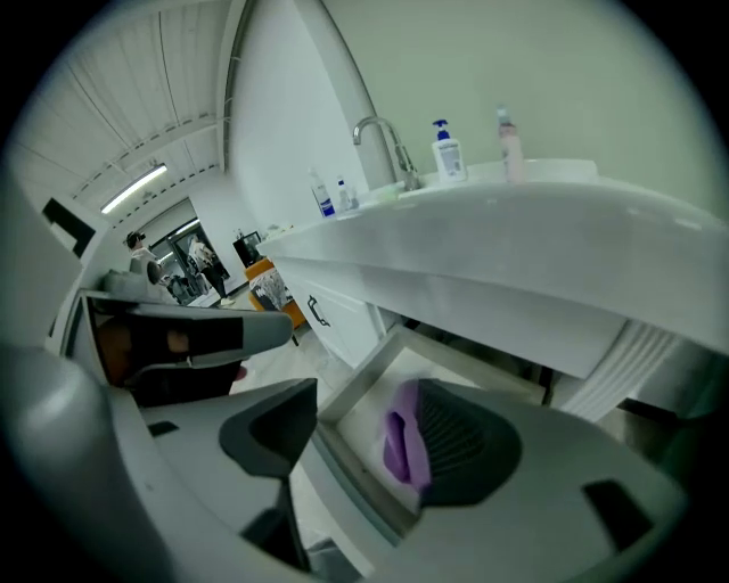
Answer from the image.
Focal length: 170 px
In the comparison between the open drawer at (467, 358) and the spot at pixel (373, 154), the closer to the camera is the open drawer at (467, 358).
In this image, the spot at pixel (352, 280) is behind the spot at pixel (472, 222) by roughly twenty centimetres.
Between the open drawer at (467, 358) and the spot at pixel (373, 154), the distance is eighty-six centimetres.
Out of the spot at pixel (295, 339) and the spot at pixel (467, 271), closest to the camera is the spot at pixel (467, 271).
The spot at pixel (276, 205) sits one hundred sixty-four centimetres from the camera.
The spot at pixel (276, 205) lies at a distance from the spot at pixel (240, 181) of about one hundred seventy-two centimetres.
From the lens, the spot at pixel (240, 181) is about two hundred thirty-two centimetres away.
